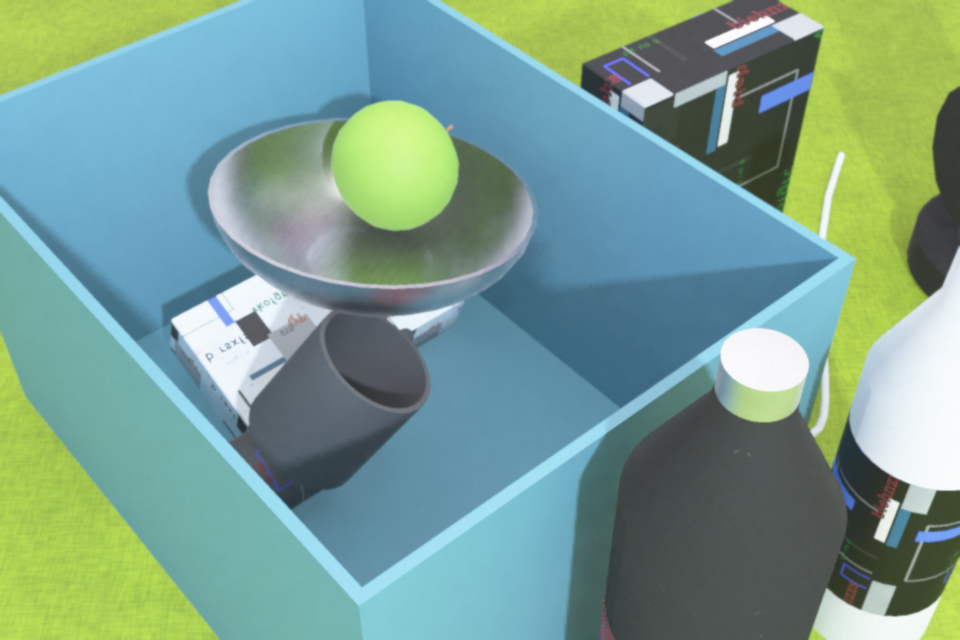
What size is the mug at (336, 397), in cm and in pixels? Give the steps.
Real size: about 11.2 cm
Opposite edges: (270, 464), (407, 328)
Size in pixels = sqrt((407 - 270)^2 + (464 - 328)^2) = 193 px
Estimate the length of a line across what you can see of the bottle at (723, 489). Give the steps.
Real size: about 8.6 cm
Opposite edges: (620, 476), (845, 505)
Size in pixels = sqrt((845 - 620)^2 + (505 - 476)^2) = 227 px
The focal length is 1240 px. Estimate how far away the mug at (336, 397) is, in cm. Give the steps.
Distance = focal length * real size / size in pixels = 1240 * 11.2 / 193 = 72.0 cm
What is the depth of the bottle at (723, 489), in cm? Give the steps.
Distance = focal length * real size / size in pixels = 1240 * 8.6 / 227 = 47.0 cm
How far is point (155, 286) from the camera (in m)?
0.851
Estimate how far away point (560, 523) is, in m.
0.543
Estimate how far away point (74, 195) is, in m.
0.765
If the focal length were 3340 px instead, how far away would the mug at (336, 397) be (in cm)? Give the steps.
Distance = focal length * real size / size in pixels = 3340 * 11.2 / 193 = 193.8 cm
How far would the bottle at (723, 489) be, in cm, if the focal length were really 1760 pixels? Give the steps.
Distance = focal length * real size / size in pixels = 1760 * 8.6 / 227 = 66.7 cm
